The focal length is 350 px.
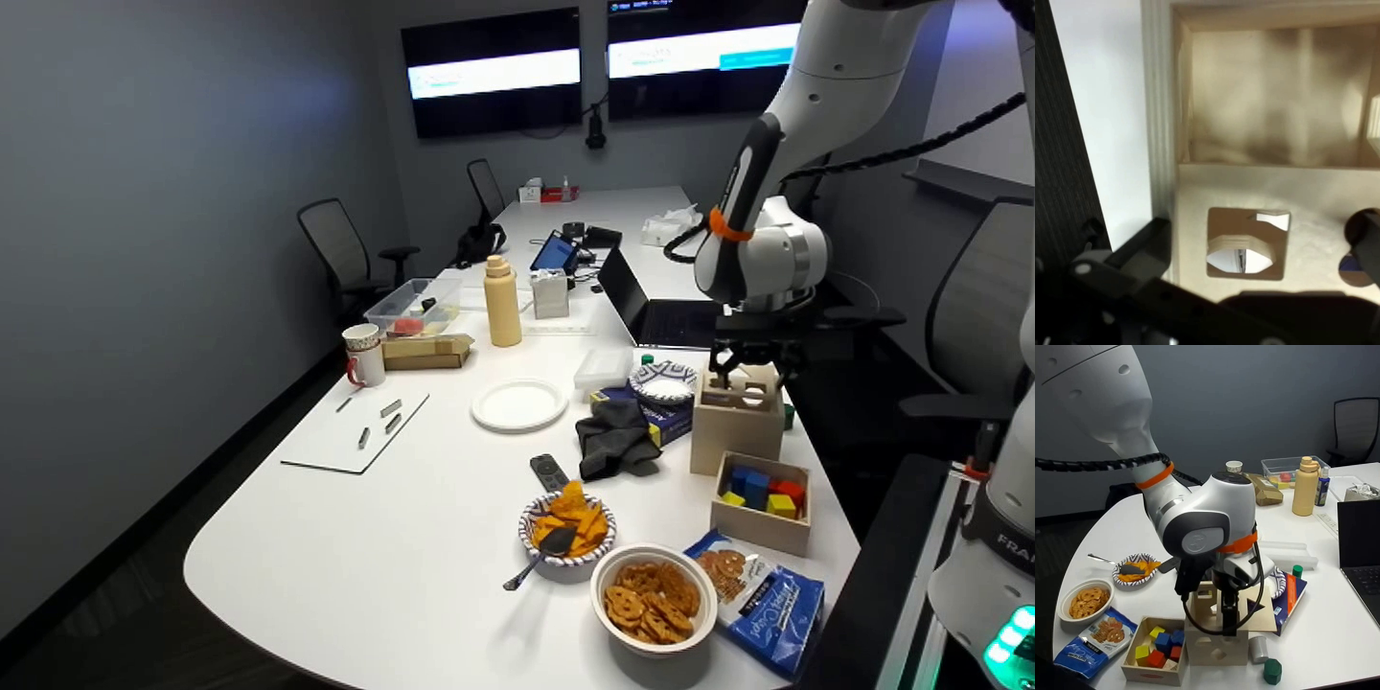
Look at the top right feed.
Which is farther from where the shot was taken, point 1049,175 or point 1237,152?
point 1049,175

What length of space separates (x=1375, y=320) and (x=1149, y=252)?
0.073 meters

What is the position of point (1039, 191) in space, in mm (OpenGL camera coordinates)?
(-577, -65, -1172)

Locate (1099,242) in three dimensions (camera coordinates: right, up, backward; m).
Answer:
(-0.380, -0.249, -1.211)

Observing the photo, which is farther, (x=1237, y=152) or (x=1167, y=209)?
(x=1237, y=152)

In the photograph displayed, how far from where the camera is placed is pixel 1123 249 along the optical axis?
114 mm

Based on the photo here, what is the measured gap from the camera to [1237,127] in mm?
261

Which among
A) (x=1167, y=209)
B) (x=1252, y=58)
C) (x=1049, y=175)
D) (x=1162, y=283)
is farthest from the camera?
(x=1049, y=175)

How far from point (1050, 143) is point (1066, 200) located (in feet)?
0.665

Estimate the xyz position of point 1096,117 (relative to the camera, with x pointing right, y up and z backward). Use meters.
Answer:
(-0.090, 0.045, -0.278)

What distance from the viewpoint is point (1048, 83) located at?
105.5cm

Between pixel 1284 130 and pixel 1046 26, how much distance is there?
3.269 ft

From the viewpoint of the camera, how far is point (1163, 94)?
0.144 meters

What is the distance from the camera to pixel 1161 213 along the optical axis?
153mm

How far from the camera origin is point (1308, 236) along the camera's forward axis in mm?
161

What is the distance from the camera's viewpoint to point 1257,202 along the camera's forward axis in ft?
0.520

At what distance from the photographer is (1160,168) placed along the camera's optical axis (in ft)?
0.490

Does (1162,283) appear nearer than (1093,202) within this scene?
Yes

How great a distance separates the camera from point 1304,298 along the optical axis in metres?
0.096

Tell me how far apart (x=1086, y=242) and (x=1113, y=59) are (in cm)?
104.9

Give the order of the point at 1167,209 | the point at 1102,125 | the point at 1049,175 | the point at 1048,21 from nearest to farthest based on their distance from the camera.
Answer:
the point at 1167,209 → the point at 1102,125 → the point at 1048,21 → the point at 1049,175

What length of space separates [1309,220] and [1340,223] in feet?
0.042

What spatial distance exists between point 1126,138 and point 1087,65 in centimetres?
6.3
